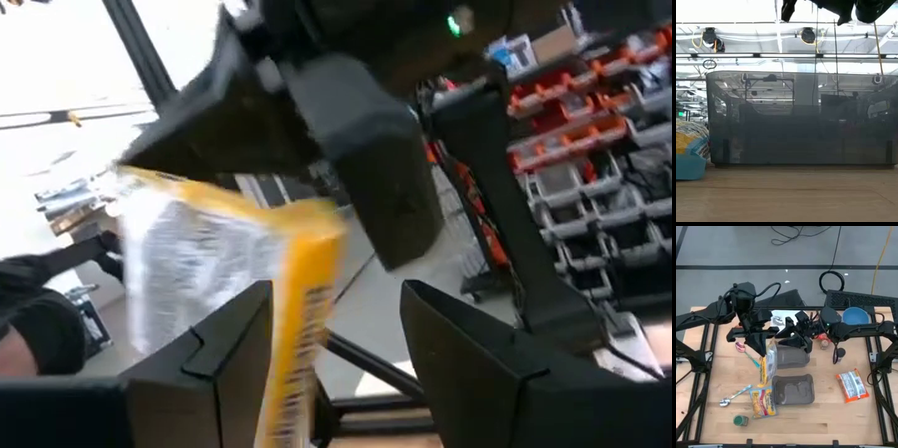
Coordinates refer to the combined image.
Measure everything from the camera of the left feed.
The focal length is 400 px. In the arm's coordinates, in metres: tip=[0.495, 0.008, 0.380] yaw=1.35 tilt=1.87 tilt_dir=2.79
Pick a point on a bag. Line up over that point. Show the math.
Bag: at (228, 269)
Where the gripper would land: (335, 294)
Error right in the image ≈ -0.029 m
Error up in the image ≈ 0.022 m
Image right, in the arm's axes = (cos(yaw), sin(yaw)) = (cos(1.35), sin(1.35)) = (0.219, 0.976)
Image up, in the arm's axes = (-sin(yaw), cos(yaw)) = (-0.976, 0.219)
Move = error right · image right + error up · image up = -0.029 · (0.219, 0.976) + 0.022 · (-0.976, 0.219) = (-0.028, -0.023) m
Target = tip + move = (0.495, 0.008) + (-0.028, -0.023) = (0.467, -0.015) m
Length of the move = √((-0.028)² + (-0.023)²) = 0.036 m
Lined up to begin with (within 0.02 m)? 0.036 ≥ 0.02, so no
